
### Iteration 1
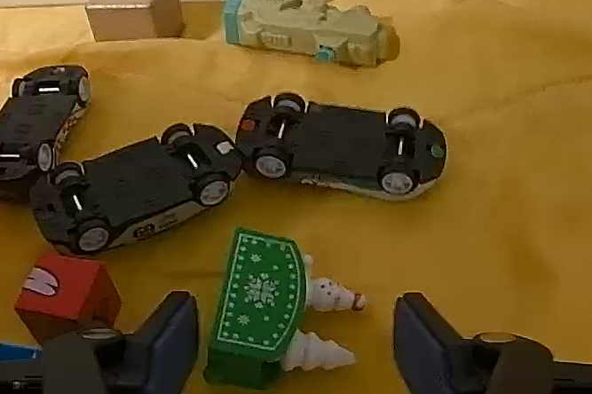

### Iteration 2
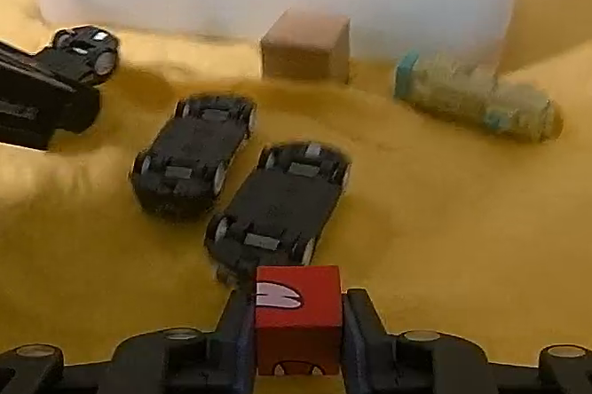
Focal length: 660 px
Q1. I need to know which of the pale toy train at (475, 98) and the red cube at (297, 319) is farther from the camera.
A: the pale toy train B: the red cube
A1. A

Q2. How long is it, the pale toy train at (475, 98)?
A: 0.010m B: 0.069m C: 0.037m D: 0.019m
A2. B

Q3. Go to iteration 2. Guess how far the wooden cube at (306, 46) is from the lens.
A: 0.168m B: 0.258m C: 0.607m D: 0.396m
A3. B

